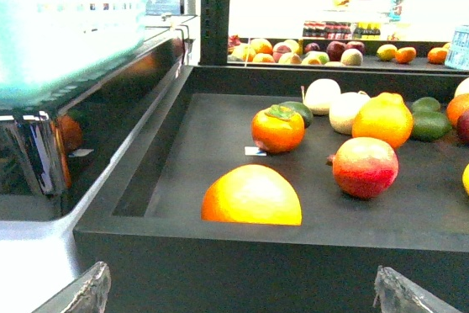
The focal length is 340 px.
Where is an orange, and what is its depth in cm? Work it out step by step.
Pixel: (252, 193)
Opposite edges: (206, 191), (297, 195)
Size in the image = sqrt((297 - 206)^2 + (195 - 191)^2) = 91 px
Physical size: about 8.3 cm
Distance from the camera = focal length * physical size / size in the image = 340 * 8.3 / 91 = 31.0 cm
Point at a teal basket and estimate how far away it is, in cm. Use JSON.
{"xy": [24, 52], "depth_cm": 20.0}
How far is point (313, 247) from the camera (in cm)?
22.8
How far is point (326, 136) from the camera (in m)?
0.64
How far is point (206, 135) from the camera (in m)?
0.63
